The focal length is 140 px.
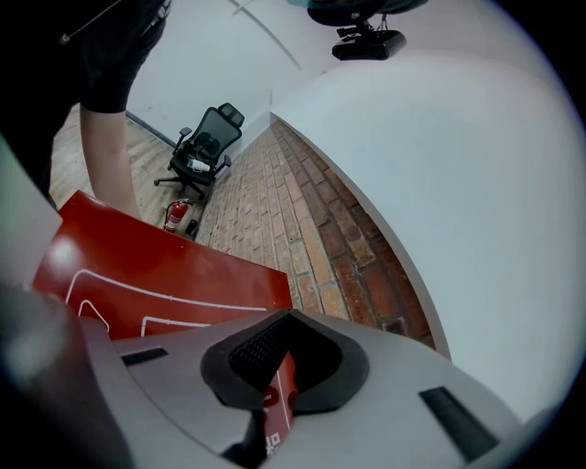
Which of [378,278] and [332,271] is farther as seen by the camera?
[332,271]

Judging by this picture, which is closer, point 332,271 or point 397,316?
point 397,316

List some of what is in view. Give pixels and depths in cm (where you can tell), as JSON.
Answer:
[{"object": "red panel", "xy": [156, 266]}, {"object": "black office chair", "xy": [206, 147], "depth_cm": 136.0}]

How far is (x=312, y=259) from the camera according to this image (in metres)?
0.404

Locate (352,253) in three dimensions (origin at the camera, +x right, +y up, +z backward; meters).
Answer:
(0.163, -0.030, -0.339)

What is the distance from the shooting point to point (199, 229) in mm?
1375

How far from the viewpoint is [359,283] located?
0.981 ft

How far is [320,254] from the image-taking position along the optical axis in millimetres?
393

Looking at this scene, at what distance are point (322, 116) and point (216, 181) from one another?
1997 mm

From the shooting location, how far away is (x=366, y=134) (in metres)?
0.274

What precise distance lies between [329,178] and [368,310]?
18.29 inches

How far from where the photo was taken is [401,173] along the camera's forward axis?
0.190m

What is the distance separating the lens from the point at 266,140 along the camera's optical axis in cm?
128.0

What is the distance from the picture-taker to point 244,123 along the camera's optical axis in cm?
153.2

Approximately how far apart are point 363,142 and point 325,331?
1.282ft

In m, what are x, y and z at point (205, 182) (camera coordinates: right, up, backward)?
(-0.952, 0.675, -1.360)

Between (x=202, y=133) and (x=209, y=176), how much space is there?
0.571 metres

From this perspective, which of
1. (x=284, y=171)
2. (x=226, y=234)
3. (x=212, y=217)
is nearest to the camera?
(x=284, y=171)
